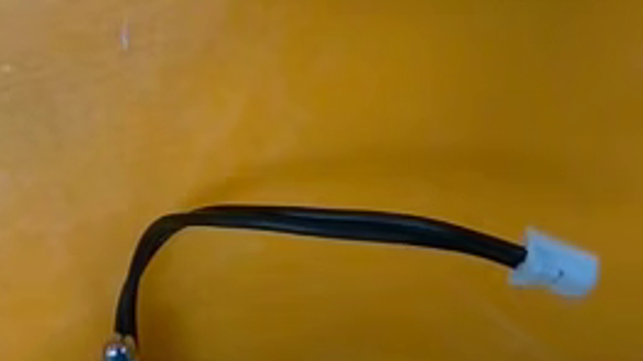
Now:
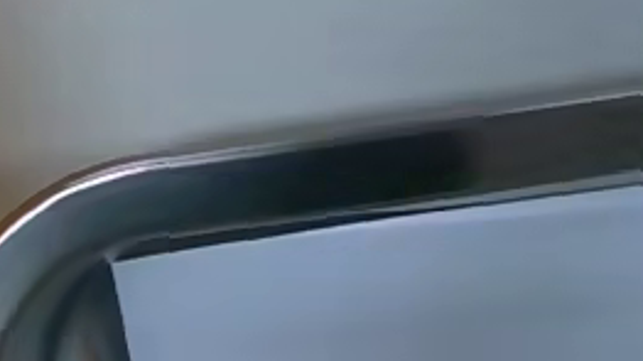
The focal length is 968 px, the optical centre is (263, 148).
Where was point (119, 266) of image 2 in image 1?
out of view
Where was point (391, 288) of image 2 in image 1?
out of view
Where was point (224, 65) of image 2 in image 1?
out of view
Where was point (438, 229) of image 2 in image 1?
out of view
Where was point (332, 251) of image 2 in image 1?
out of view
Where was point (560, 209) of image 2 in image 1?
out of view
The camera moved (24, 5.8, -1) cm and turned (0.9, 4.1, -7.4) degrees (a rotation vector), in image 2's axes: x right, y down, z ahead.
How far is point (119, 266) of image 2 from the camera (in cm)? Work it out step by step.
In image 1: out of view, so can't triangulate
Depth ~ 16.6 cm
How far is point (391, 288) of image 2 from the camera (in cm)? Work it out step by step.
In image 1: out of view, so can't triangulate
Depth ~ 16.9 cm
